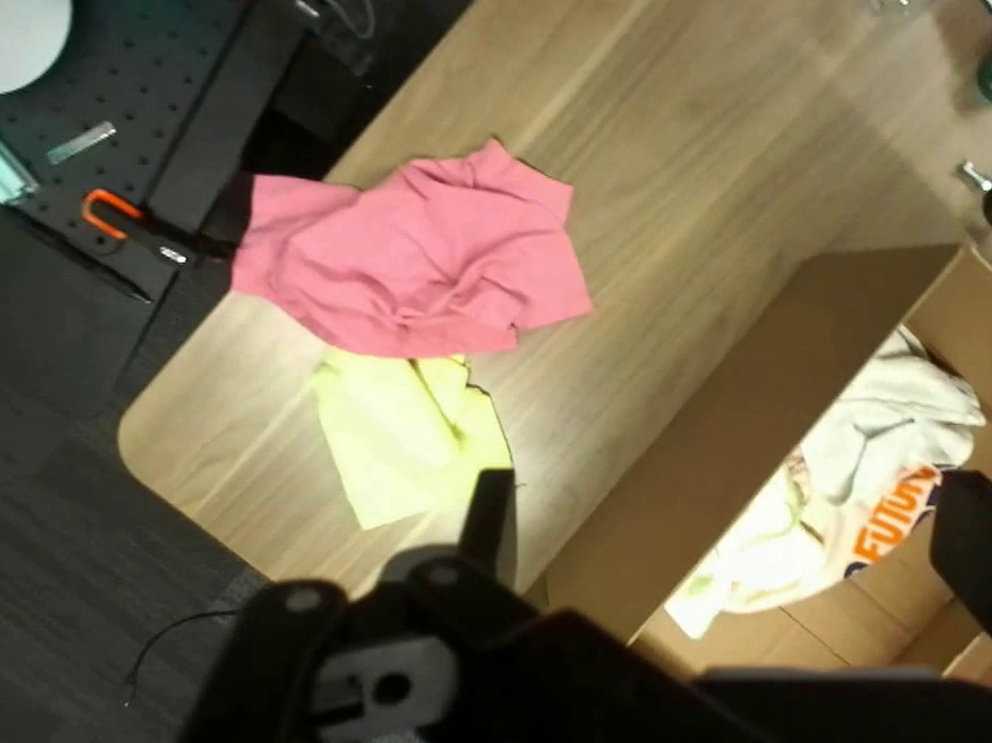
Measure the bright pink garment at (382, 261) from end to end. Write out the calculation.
Actual span ~ 30.9 cm
Endpoints: (232, 285), (565, 234)
Span in pixels = sqrt((565 - 232)**2 + (285 - 234)**2) = 337 px
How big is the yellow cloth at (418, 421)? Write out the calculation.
Actual span ~ 15.9 cm
Endpoints: (332, 452), (488, 396)
Span in pixels = sqrt((488 - 332)**2 + (452 - 396)**2) = 166 px
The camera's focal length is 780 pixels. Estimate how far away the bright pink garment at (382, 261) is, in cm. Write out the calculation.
Depth = focal length * actual span / span in pixels = 780 * 30.9 / 337 = 71.5 cm
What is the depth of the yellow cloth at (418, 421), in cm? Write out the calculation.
Depth = focal length * actual span / span in pixels = 780 * 15.9 / 166 = 74.7 cm
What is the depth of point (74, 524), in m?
1.482
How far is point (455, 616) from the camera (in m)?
0.105
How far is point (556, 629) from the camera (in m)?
0.095
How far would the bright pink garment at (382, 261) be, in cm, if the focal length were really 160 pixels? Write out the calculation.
Depth = focal length * actual span / span in pixels = 160 * 30.9 / 337 = 14.7 cm
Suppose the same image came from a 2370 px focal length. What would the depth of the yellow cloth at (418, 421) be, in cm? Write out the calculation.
Depth = focal length * actual span / span in pixels = 2370 * 15.9 / 166 = 227.0 cm
